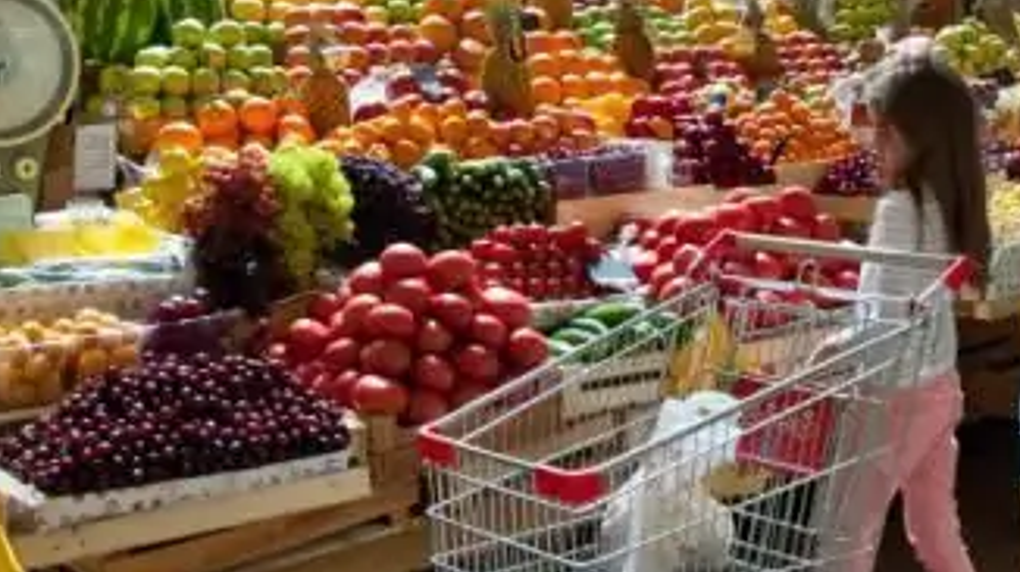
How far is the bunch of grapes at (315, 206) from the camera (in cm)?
375.2
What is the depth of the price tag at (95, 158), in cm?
439.1
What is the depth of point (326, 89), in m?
4.895
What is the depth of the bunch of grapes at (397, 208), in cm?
399.4
